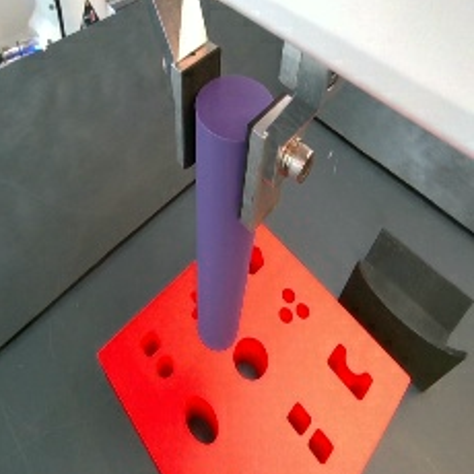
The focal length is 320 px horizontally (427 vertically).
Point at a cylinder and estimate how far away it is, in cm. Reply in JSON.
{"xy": [225, 108], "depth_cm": 13.8}
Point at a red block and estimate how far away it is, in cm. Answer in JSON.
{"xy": [301, 398], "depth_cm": 31.6}
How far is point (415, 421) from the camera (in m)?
0.355
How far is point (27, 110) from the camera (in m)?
0.386
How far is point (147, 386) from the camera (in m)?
0.317
